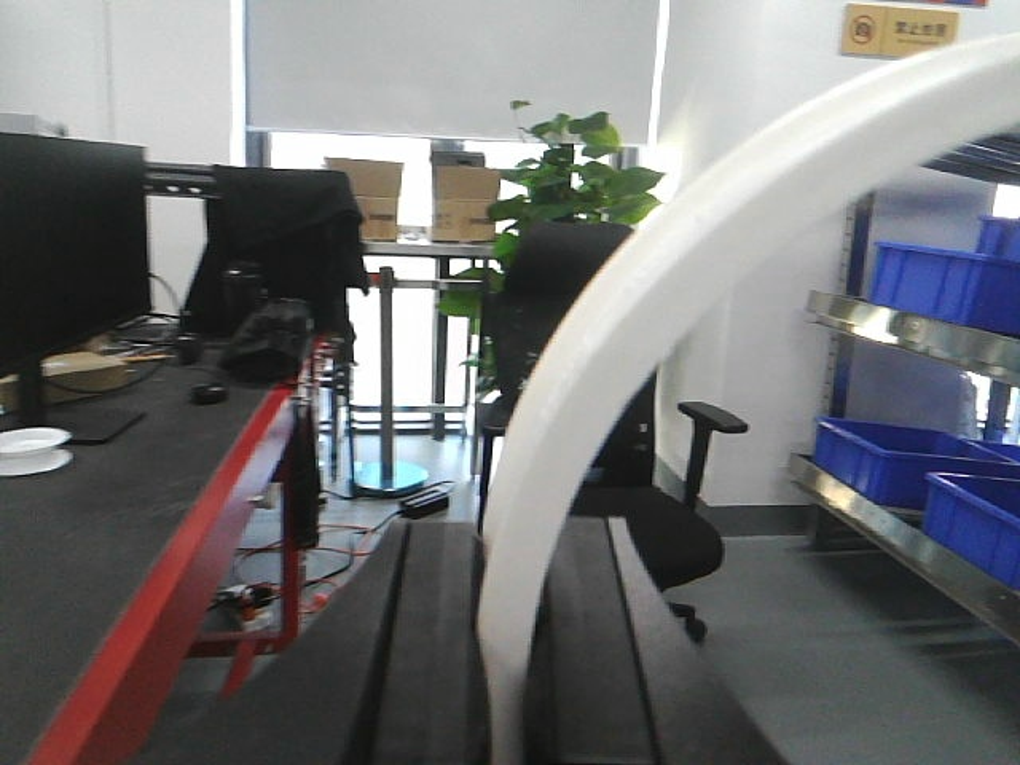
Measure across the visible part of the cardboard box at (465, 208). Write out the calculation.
Real size ~ 25.2 cm
Opposite edges: (465, 241), (467, 168)
Apparent size = sqrt((467 - 465)**2 + (241 - 168)**2) = 73 px
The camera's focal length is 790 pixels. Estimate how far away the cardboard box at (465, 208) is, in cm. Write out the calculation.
Depth = focal length * real size / apparent size = 790 * 25.2 / 73 = 272.7 cm
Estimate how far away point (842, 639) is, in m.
2.035
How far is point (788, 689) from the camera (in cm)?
183.7
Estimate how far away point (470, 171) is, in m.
2.735
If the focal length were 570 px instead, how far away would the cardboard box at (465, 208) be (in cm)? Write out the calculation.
Depth = focal length * real size / apparent size = 570 * 25.2 / 73 = 196.8 cm
